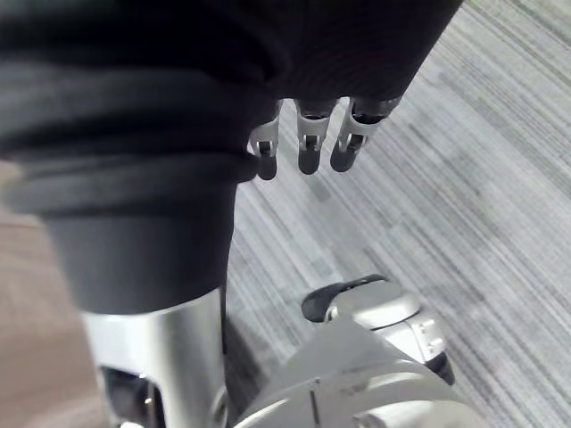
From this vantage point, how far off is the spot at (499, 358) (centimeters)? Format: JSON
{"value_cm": 49.6}
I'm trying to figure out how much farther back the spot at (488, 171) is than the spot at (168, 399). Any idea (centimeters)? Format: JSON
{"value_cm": 48.6}
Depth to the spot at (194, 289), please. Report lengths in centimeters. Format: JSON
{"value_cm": 6.2}
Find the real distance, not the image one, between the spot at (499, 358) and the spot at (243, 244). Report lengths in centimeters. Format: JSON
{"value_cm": 56.4}
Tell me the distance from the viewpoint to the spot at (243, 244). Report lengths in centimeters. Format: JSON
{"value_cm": 67.4}
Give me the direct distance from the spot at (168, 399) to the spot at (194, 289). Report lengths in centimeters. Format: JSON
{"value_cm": 2.9}
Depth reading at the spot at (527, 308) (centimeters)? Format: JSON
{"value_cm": 49.6}
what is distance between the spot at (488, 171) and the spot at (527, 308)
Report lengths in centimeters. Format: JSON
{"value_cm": 27.2}
